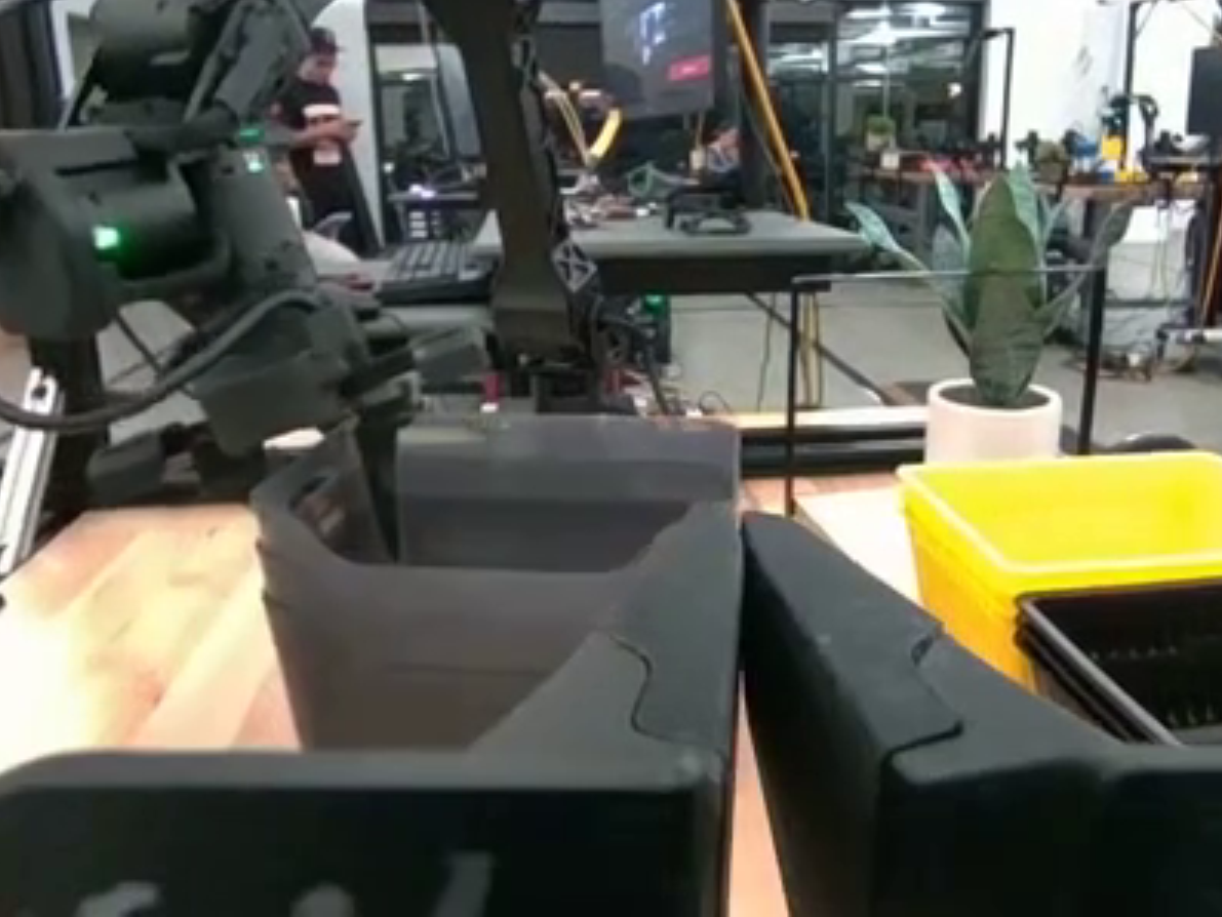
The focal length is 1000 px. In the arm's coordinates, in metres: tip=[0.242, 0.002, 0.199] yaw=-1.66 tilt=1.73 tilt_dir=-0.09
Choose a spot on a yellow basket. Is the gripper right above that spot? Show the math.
Yellow basket: pixel (1137, 533)
Where the gripper would land: below the image
Gap right in the image ≈ 0.216 m
Gap up in the image ≈ 0.339 m
Image right, in the arm's axes = (cos(yaw), sin(yaw)) = (cos(-1.66), sin(-1.66)) = (-0.089, -0.996)
Image up, in the arm's axes = (-sin(yaw), cos(yaw)) = (0.996, -0.089)
Move = gap right × image right + gap up × image up = 0.216 × (-0.089, -0.996) + 0.339 × (0.996, -0.089) = (0.318, -0.245) m
Goal = tip + move = (0.242, 0.002) + (0.318, -0.245) = (0.560, -0.243) m
Distance to move = √(0.318² + (-0.245)²) = 0.401 m
Lined up (within 0.02 m)? 0.401 ≥ 0.02, so no
